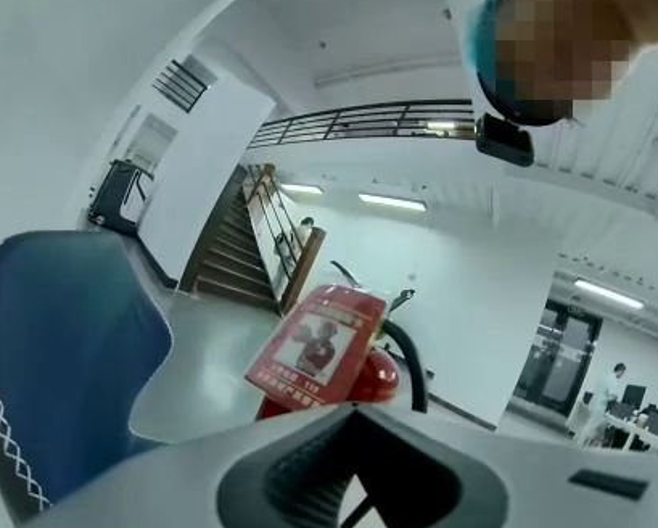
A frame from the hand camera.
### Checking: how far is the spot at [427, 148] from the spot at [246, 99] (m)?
2.21 m.

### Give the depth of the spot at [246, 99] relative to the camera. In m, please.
2.62 m.

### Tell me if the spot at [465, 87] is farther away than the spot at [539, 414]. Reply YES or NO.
YES.

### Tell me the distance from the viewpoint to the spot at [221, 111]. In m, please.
3.04 m.

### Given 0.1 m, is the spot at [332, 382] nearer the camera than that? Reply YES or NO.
NO.

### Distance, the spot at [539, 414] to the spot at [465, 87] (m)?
6.66 m.

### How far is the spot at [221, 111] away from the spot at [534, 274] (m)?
4.69 m.

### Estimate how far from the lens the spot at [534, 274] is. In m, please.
2.47 m.

